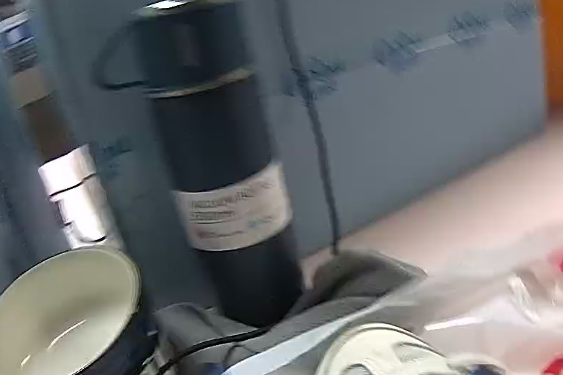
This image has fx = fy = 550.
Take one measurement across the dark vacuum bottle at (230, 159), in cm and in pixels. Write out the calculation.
Real span ≈ 5.9 cm
Endpoints: (172, 175), (271, 149)
Apparent span = √((271 − 172)² + (175 − 149)²) = 102 px
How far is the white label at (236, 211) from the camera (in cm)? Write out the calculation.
Real span ≈ 6.4 cm
Endpoints: (186, 227), (287, 196)
Apparent span = √((287 − 186)² + (227 − 196)²) = 106 px
Distance = focal length × real span / apparent span = 550 × 6.4 / 106 = 33.2 cm
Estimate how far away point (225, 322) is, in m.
0.340
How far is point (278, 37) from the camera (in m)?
0.372
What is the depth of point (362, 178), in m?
0.460
